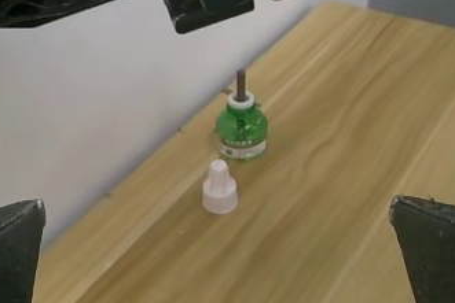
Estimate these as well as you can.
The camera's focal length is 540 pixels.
(1) What is the longest measurement of the green bottle located at (241, 124)? (Unit: centimeters) Answer in JSON.
Solution: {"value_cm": 8.1}
(2) How far does the green bottle located at (241, 124) sit from the small white cap located at (220, 188)? (Unit: centimeters) Answer in JSON.
Solution: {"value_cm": 6.9}
(3) More than 2 centimeters wide: is that true of the green bottle located at (241, 124)? Answer in JSON.
Solution: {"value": true}
